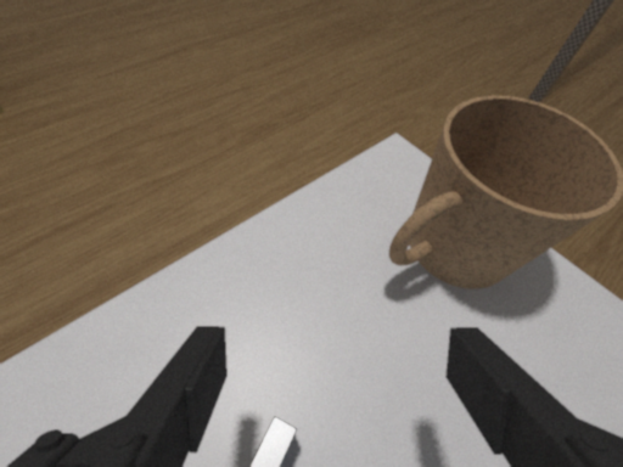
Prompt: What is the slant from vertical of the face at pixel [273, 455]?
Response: 90°

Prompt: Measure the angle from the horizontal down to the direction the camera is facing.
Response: 56°

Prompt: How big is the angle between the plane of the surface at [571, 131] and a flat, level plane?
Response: 85°

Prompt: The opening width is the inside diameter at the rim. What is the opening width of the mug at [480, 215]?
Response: 91 mm

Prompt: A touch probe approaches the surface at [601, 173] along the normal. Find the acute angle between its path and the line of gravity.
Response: 86°

